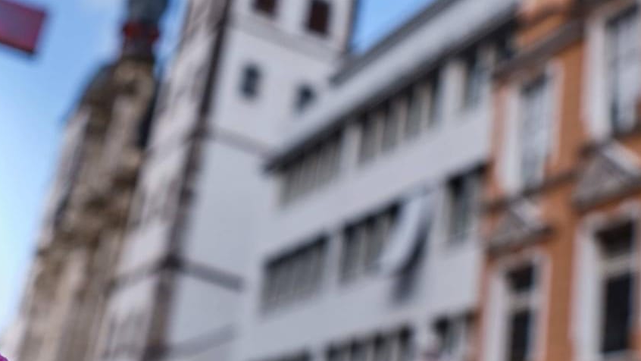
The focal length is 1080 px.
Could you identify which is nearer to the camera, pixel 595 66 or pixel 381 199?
pixel 595 66

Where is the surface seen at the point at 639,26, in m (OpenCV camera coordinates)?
(3.64, -1.79, 13.00)

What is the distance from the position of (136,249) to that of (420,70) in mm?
16882

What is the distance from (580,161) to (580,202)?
60 centimetres

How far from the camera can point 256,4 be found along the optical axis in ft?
105

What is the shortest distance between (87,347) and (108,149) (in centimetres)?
1000

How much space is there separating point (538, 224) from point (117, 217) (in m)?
24.7

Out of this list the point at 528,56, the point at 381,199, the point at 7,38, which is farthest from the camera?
the point at 381,199

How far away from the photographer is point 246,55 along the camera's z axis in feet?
103

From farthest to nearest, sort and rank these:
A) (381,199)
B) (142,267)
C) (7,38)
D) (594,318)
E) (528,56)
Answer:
(142,267) > (381,199) > (528,56) > (594,318) > (7,38)

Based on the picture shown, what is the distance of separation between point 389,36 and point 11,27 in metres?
14.9

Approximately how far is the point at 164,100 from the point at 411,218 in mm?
20025

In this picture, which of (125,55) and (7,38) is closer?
(7,38)

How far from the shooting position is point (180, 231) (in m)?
29.3

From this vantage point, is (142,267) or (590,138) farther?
(142,267)

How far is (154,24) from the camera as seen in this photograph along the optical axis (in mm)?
47355

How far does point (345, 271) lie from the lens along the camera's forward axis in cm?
1925

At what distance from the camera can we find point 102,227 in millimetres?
37934

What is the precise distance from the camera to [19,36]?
5.66 meters

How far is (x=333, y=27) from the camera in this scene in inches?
1316

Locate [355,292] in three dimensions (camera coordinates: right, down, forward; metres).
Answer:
(0.55, 1.83, 18.35)

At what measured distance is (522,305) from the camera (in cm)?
1397

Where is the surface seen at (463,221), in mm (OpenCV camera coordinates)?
(2018, 575, 16074)
